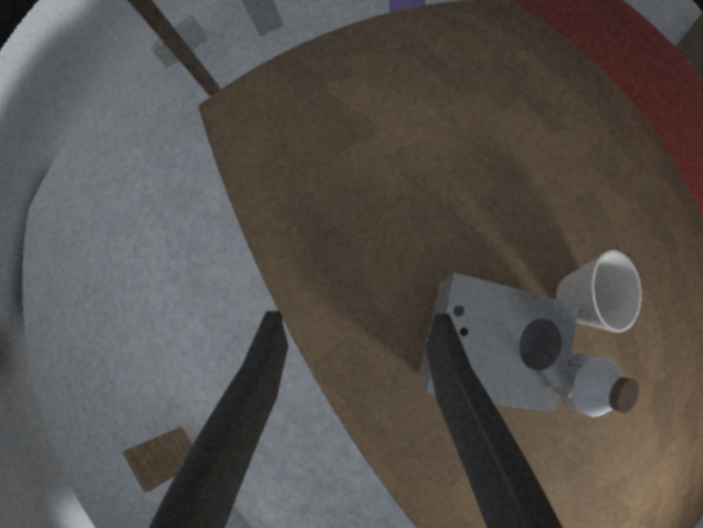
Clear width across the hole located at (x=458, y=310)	0.01 m
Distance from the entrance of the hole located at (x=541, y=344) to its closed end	0.03 m
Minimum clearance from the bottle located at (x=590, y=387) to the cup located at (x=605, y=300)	0.03 m
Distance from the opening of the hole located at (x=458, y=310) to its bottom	0.01 m
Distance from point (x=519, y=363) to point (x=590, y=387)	0.08 m
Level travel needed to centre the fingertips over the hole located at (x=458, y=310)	0.07 m
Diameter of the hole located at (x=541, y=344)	0.05 m
